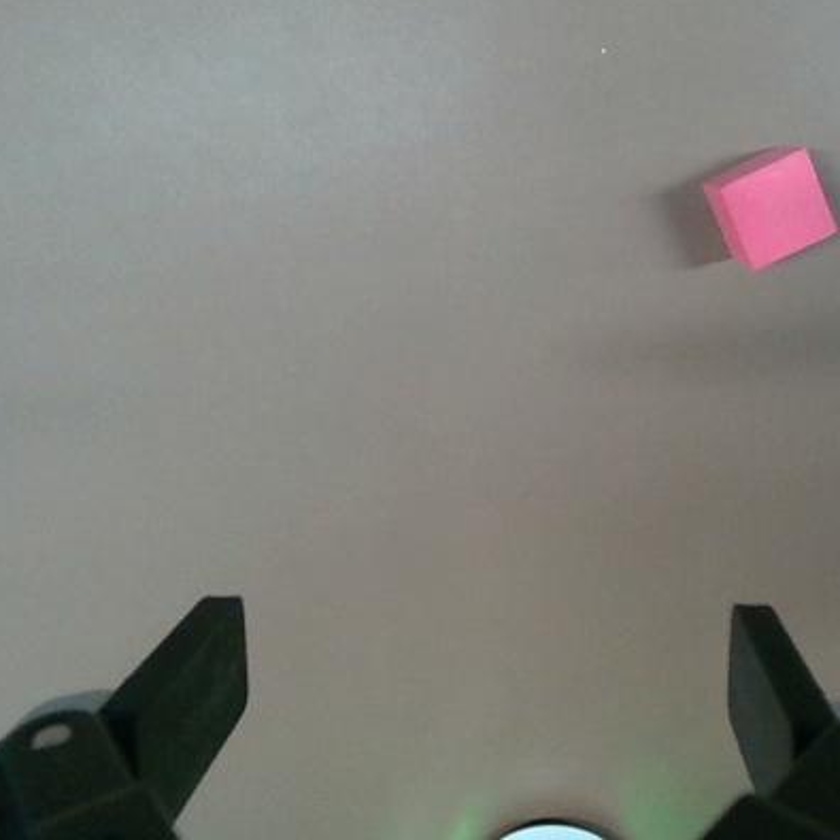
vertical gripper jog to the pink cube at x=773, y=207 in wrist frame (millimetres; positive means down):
-114
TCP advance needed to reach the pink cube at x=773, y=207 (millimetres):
372
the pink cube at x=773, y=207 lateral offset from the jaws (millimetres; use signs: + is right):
+158
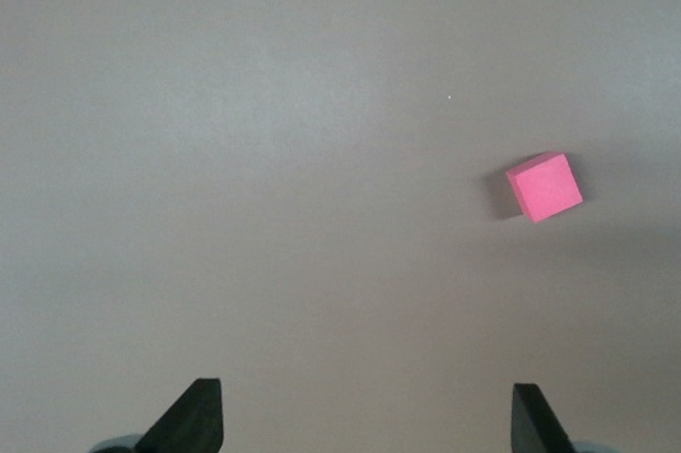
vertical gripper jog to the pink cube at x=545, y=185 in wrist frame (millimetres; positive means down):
-72
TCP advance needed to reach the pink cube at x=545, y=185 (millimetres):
392
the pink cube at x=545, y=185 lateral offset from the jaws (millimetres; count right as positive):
+173
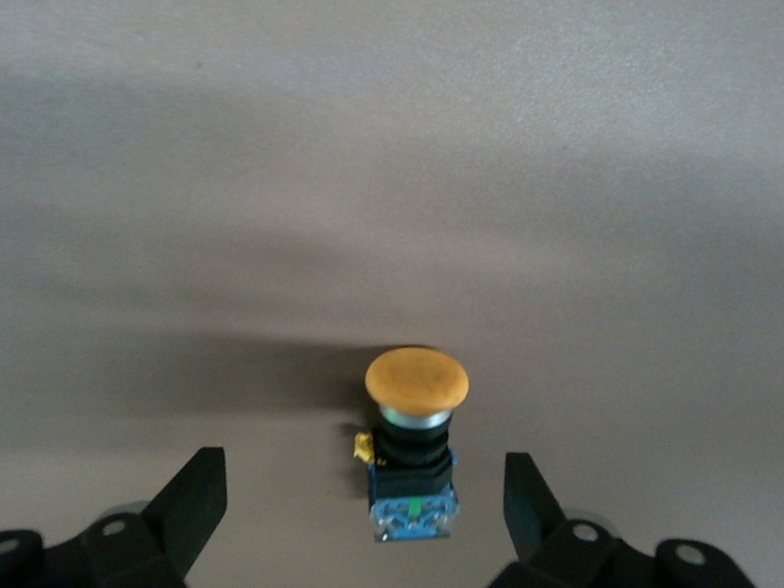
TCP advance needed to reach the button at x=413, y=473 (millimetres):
10
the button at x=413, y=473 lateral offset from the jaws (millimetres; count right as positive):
+17
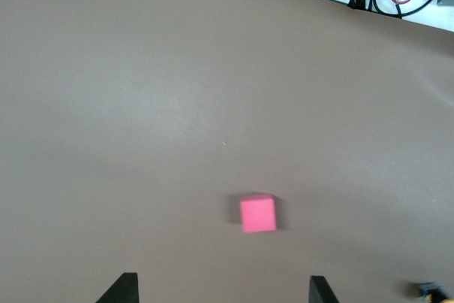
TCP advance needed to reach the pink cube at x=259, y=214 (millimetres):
369
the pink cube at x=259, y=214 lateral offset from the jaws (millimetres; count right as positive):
+40
